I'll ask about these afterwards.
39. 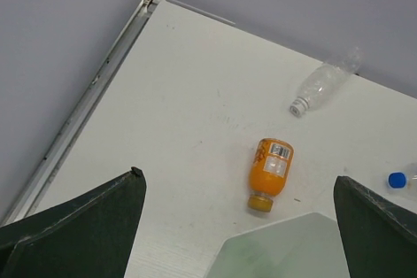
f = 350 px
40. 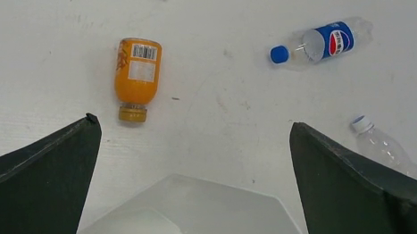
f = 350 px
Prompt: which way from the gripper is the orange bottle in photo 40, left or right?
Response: Left.

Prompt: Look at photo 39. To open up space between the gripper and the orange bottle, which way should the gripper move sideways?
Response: Left.

